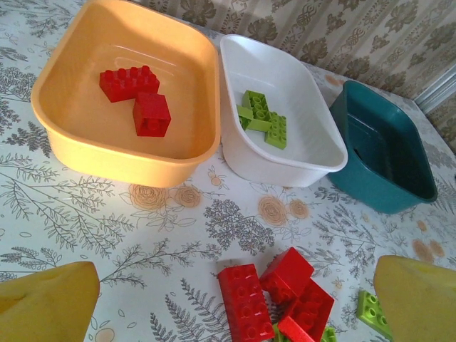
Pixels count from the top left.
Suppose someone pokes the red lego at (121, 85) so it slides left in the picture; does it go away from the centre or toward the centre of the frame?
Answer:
Away from the centre.
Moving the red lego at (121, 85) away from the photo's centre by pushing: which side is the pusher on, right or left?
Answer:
Right.
